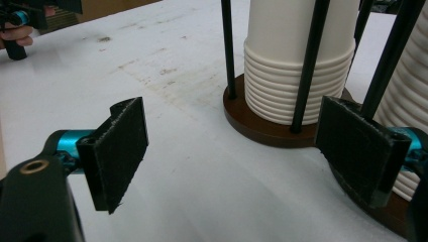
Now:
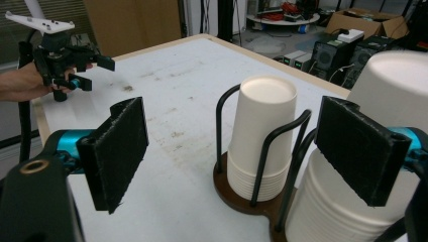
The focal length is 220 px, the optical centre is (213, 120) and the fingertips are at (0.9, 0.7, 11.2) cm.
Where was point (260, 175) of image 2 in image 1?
[312, 63]
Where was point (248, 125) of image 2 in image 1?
out of view
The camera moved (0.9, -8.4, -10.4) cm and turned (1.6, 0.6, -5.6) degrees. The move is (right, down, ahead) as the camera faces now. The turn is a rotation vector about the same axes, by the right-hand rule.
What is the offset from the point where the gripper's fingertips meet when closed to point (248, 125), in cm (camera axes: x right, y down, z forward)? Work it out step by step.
Same point in image 1: out of view, so can't triangulate
Estimated depth ≈ 20.9 cm
Right of the camera = (x − centre x) × depth / focal length = (248 − 213) × 20.9 / 220 = 3.3 cm
Down from the camera = (y − centre y) × depth / focal length = (125 − 120) × 20.9 / 220 = 0.5 cm
Offset = (right, down, depth) − fingertips = (3.3, 0.5, 20.9) − (0.9, 0.7, 11.2) = (2.4, -0.2, 9.7) cm
Between the fingers? no
